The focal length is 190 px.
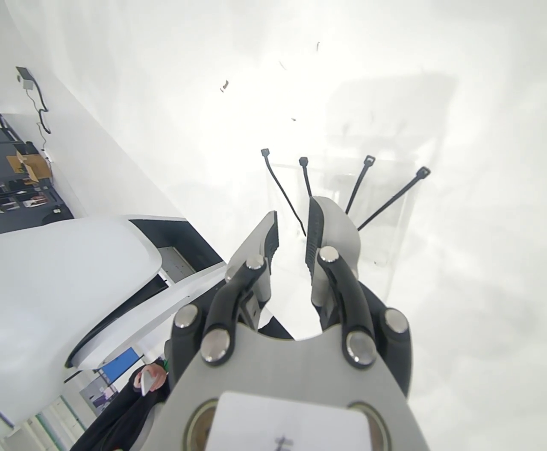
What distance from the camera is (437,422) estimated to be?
7.59 inches

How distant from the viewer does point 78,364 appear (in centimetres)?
25.7

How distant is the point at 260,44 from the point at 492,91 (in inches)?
5.88

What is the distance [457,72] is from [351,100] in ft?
0.180

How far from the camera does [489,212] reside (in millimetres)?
115

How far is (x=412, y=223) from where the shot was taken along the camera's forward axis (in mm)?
139

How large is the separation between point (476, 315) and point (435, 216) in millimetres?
83

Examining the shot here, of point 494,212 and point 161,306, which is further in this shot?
point 161,306

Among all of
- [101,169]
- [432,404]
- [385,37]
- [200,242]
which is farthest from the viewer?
[101,169]

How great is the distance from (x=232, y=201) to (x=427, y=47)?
8.01 inches

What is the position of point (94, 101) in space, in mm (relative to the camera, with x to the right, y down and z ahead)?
(-303, -170, 295)

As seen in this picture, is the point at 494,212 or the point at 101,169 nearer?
the point at 494,212

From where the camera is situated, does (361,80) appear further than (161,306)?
No

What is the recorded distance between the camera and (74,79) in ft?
0.980

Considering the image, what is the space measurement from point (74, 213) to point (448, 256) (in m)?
4.637

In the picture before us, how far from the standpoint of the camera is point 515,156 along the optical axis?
0.102 metres

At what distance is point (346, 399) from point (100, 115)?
17.86 inches

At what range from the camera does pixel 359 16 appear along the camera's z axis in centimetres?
11.2

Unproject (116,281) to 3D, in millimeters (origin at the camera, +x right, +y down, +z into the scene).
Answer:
(-261, 106, 286)

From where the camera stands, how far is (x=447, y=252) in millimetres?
134

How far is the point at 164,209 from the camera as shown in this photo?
1.615m

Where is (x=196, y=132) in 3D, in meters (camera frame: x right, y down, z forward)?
(-0.105, -0.088, 0.212)

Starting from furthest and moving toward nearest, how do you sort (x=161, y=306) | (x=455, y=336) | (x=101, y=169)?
(x=101, y=169) > (x=161, y=306) > (x=455, y=336)
